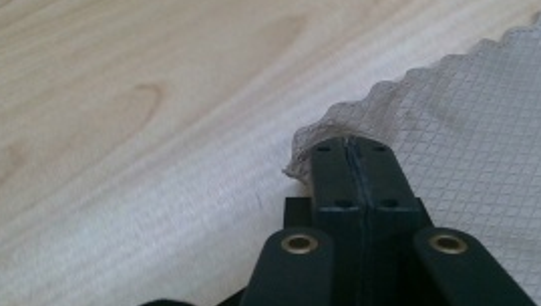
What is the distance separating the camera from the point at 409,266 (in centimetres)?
7.1

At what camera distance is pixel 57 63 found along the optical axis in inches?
5.49

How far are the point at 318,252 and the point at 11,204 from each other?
0.308 ft

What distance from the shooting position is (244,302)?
0.06m

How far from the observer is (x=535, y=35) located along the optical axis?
0.435ft

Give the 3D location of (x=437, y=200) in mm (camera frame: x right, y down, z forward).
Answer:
(38, 11, 95)

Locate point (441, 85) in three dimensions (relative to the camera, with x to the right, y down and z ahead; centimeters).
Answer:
(4.7, -1.9, 11.6)

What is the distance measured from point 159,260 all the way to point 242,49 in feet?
0.22

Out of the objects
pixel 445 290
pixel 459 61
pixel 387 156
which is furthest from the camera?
pixel 459 61

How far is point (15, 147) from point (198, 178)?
0.177 ft

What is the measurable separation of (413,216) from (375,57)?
0.234ft

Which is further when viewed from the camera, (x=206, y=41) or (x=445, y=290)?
(x=206, y=41)

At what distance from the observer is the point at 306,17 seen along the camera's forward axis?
141 millimetres

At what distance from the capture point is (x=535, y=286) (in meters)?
0.09

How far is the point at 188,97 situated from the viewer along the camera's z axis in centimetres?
13.2

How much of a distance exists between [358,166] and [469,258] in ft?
0.10

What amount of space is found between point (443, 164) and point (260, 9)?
0.08 metres

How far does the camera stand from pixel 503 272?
6.2 centimetres

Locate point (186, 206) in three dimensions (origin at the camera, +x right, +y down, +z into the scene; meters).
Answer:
(-0.022, 0.014, 0.119)

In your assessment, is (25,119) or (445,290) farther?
(25,119)

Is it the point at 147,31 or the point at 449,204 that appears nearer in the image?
the point at 449,204

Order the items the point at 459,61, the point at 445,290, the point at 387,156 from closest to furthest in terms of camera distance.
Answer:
the point at 445,290 → the point at 387,156 → the point at 459,61

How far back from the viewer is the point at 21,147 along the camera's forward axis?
0.13 meters
